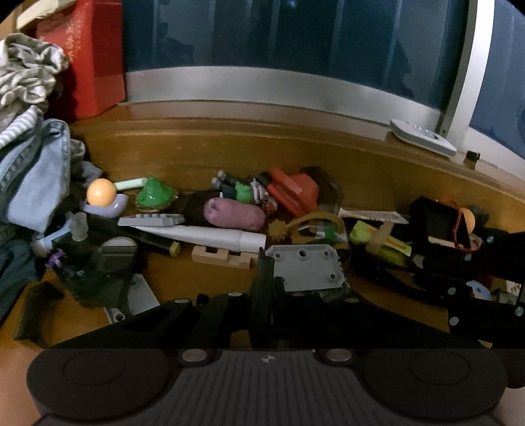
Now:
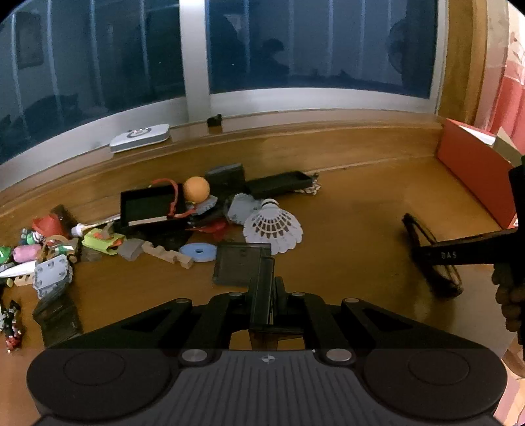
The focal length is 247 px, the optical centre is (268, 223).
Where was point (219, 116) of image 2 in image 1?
[478, 155]
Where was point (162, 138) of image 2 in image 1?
[448, 154]
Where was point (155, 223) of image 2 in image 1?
[445, 247]
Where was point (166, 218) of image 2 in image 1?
[454, 245]
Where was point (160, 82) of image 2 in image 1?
[430, 85]
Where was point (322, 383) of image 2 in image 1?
on the gripper
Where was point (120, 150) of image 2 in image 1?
[411, 141]
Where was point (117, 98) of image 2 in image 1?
[384, 72]
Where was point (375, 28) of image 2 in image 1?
out of view
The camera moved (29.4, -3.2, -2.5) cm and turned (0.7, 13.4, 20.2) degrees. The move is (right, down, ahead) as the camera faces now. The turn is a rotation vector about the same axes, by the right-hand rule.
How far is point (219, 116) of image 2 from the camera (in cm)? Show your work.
Same point in image 1: (478, 155)
Lens distortion: too large to triangulate
Depth ~ 37.6 cm
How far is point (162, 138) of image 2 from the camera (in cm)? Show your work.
Same point in image 1: (448, 154)
Lens distortion: too large to triangulate
Depth ~ 32.8 cm
